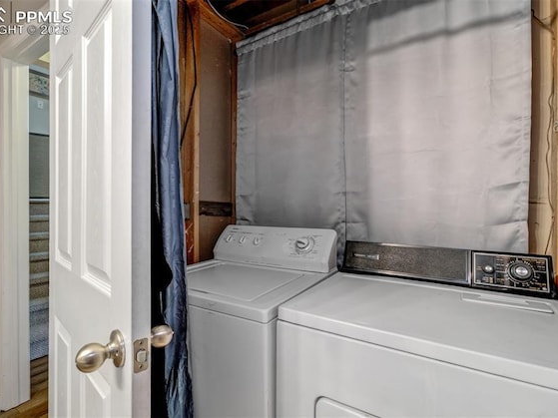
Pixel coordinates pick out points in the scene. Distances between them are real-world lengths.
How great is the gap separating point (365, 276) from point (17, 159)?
2132 millimetres

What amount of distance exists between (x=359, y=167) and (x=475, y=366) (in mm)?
1099

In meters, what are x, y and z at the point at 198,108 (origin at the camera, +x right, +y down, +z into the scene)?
(-0.49, -0.61, 1.72)

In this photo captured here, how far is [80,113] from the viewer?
785 millimetres

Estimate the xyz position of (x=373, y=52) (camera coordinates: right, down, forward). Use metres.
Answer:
(0.51, -0.84, 1.57)

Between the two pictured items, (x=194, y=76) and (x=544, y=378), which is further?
(x=194, y=76)

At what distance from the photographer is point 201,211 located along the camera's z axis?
179 centimetres

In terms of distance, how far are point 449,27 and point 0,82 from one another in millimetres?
2493

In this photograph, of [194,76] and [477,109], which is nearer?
[477,109]

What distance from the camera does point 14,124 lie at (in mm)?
1682

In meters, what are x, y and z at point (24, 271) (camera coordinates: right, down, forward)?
(-1.59, 0.39, 1.73)

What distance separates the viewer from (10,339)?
1.67 metres

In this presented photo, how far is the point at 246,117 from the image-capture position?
78.1 inches

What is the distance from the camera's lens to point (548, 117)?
50.0 inches

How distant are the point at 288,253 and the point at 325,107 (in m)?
0.88

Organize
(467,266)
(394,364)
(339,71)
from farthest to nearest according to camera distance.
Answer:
(339,71) → (467,266) → (394,364)

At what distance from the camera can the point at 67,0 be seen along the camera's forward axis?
901 mm

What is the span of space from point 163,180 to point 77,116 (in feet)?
0.96

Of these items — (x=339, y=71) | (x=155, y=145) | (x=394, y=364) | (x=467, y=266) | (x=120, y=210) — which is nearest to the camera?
(x=120, y=210)

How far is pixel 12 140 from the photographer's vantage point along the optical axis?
1.67m

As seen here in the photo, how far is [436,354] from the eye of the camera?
2.38 ft

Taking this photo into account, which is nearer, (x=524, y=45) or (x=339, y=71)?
(x=524, y=45)

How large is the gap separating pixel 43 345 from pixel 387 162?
9.57ft
